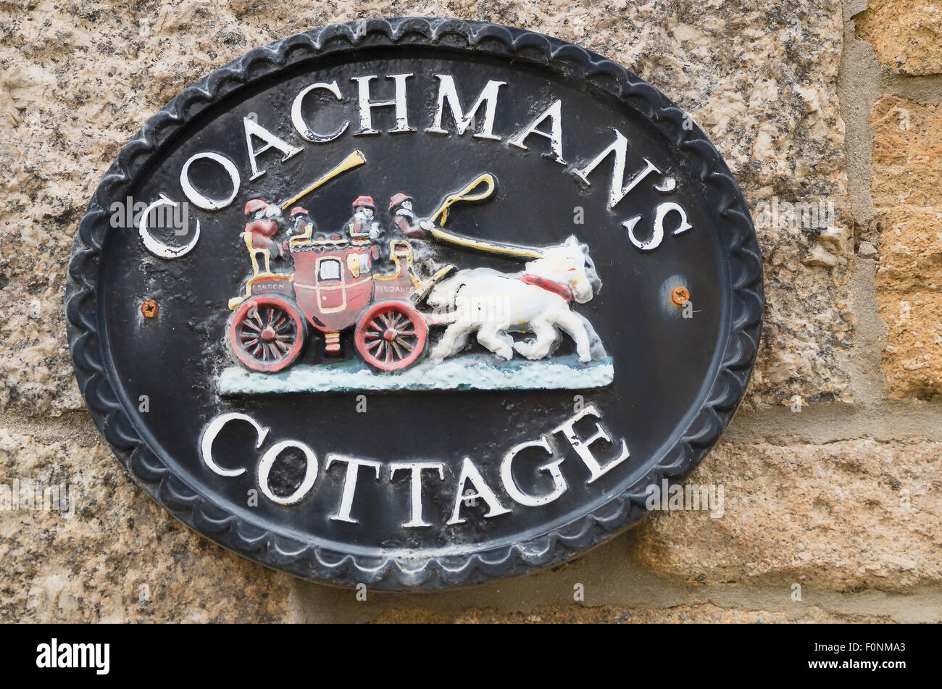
What would you say the width of the oval sign at x=415, y=301 is?
11.8 inches

